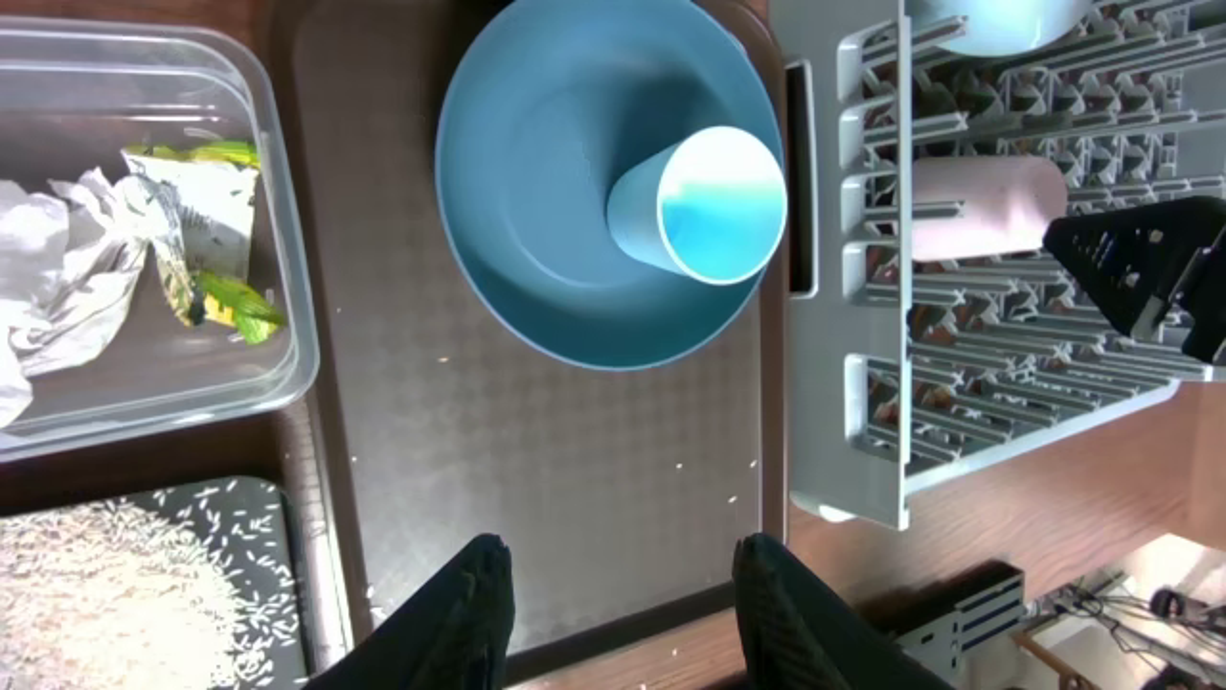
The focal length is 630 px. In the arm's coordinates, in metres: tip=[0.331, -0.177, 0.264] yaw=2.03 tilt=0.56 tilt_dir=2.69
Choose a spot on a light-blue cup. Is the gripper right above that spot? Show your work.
Light-blue cup: at (700, 198)
Where the gripper would land: (393, 349)
Offset right in the picture: about 0.160 m
Offset up in the picture: about 0.085 m
Picture right, in the arm's axes = (cos(yaw), sin(yaw)) = (cos(2.03), sin(2.03)) = (-0.443, 0.896)
Picture up, in the arm's axes = (-sin(yaw), cos(yaw)) = (-0.896, -0.443)
Move = offset right * picture right + offset up * picture up = 0.160 * (-0.443, 0.896) + 0.085 * (-0.896, -0.443) = (-0.147, 0.106) m
Goal = tip + move = (0.331, -0.177) + (-0.147, 0.106) = (0.184, -0.071) m
Length of the move = sqrt((-0.147)^2 + 0.106^2) = 0.181 m
Lined up (within 0.02 m)? 0.181 >= 0.02, so no
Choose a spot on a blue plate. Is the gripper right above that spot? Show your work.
Blue plate: at (594, 77)
Where the gripper would land: (393, 349)
Offset right in the picture: about 0.114 m
Offset up in the picture: about 0.153 m
Picture right, in the arm's axes = (cos(yaw), sin(yaw)) = (cos(2.03), sin(2.03)) = (-0.443, 0.896)
Picture up, in the arm's axes = (-sin(yaw), cos(yaw)) = (-0.896, -0.443)
Move = offset right * picture right + offset up * picture up = 0.114 * (-0.443, 0.896) + 0.153 * (-0.896, -0.443) = (-0.188, 0.034) m
Goal = tip + move = (0.331, -0.177) + (-0.188, 0.034) = (0.143, -0.143) m
Length of the move = sqrt((-0.188)^2 + 0.034^2) = 0.191 m
Lined up (within 0.02 m)? 0.191 >= 0.02, so no
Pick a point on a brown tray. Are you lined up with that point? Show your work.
Brown tray: at (487, 439)
Where the gripper would land: (393, 349)
Offset right in the picture: about 0.052 m
Offset up in the picture: about -0.056 m
Picture right, in the arm's axes = (cos(yaw), sin(yaw)) = (cos(2.03), sin(2.03)) = (-0.443, 0.896)
Picture up, in the arm's axes = (-sin(yaw), cos(yaw)) = (-0.896, -0.443)
Move = offset right * picture right + offset up * picture up = 0.052 * (-0.443, 0.896) + (-0.056) * (-0.896, -0.443) = (0.027, 0.071) m
Goal = tip + move = (0.331, -0.177) + (0.027, 0.071) = (0.358, -0.106) m
Length of the move = sqrt(0.027^2 + 0.071^2) = 0.076 m
Lined up (within 0.02 m)? 0.076 >= 0.02, so no
